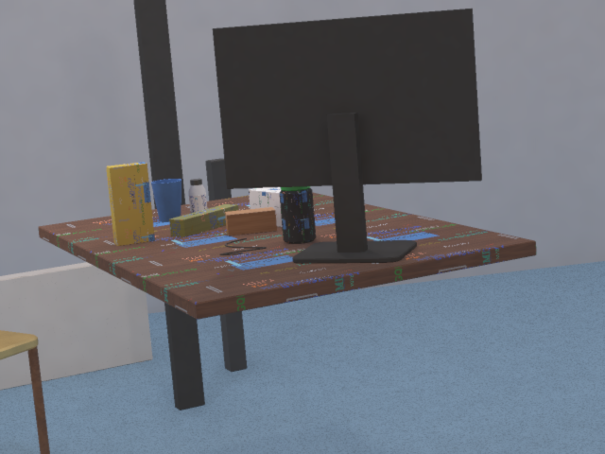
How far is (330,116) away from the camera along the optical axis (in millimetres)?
2420

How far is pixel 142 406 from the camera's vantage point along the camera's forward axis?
439.3 cm

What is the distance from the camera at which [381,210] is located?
2983 mm

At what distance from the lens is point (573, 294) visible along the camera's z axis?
5476 mm

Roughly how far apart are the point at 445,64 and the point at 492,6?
140.59 inches

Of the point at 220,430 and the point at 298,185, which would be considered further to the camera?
the point at 220,430

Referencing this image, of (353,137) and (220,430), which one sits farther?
(220,430)

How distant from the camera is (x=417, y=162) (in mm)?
2409

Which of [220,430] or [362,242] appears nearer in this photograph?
[362,242]

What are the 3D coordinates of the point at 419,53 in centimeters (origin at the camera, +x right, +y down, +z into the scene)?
(22.0, -32.6, 236.8)

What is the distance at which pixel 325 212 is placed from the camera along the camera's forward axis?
118.98 inches

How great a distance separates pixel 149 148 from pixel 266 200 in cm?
136.5

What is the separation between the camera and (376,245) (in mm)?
2508

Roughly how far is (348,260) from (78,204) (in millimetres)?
3419

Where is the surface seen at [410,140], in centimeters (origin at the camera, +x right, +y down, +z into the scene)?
(20.7, -16.5, 240.5)

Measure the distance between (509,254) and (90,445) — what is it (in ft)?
6.62

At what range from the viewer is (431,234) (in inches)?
103.73
